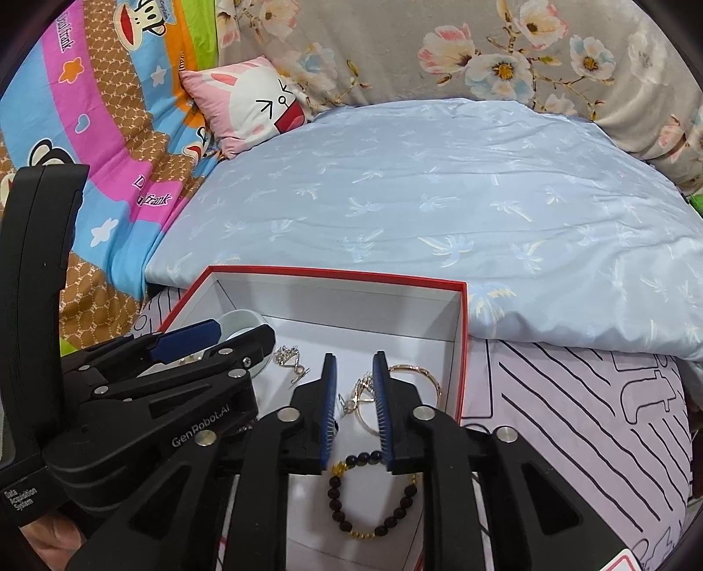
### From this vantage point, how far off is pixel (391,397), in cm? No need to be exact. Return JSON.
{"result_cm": 9}

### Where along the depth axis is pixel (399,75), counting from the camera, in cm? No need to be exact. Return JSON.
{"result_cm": 65}

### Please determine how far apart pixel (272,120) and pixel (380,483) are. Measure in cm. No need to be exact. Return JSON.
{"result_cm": 89}

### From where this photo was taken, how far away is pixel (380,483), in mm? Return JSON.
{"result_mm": 141}

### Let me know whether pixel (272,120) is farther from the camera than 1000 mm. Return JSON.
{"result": false}

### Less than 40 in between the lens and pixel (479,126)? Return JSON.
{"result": true}

